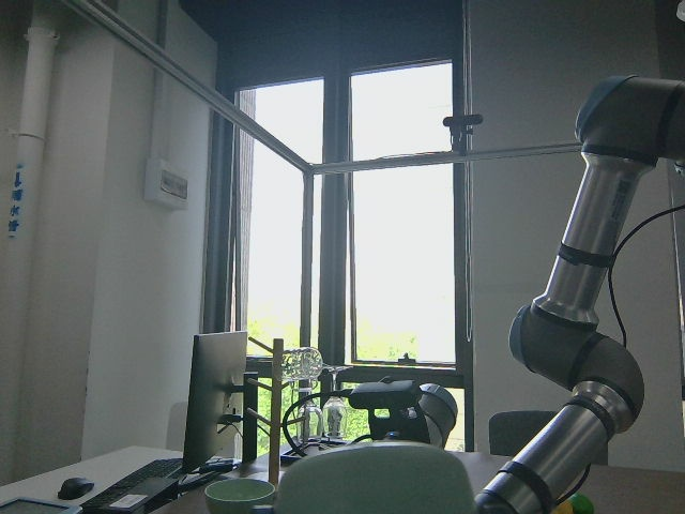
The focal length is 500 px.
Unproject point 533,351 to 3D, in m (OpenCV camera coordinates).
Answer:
(0.282, 0.136, 0.737)

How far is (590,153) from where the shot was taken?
737mm

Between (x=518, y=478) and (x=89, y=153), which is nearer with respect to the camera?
(x=518, y=478)

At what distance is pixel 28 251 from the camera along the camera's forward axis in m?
2.479

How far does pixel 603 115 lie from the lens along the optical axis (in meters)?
0.735

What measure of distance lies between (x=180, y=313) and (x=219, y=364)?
1.876 metres

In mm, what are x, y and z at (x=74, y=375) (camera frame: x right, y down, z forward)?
(-1289, 554, 2384)

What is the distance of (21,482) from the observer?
143.4cm

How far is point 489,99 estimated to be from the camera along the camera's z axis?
8.724 ft

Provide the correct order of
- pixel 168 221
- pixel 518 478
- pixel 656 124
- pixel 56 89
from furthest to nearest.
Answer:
1. pixel 168 221
2. pixel 56 89
3. pixel 656 124
4. pixel 518 478

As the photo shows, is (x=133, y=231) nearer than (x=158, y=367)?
Yes

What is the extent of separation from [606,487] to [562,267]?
742mm

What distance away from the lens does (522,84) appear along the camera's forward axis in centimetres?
261.0

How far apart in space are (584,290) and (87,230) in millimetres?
2393

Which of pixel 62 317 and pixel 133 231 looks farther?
pixel 133 231

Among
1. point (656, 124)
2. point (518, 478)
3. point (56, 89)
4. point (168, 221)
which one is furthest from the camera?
point (168, 221)

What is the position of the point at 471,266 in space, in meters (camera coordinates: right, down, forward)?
(0.667, 0.032, 2.585)

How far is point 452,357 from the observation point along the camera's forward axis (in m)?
3.011

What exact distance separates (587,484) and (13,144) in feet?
9.359

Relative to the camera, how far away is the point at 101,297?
2.465m

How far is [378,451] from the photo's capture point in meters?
0.145

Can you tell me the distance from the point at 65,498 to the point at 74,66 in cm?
220.2

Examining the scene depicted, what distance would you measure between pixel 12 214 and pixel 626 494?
2740 millimetres
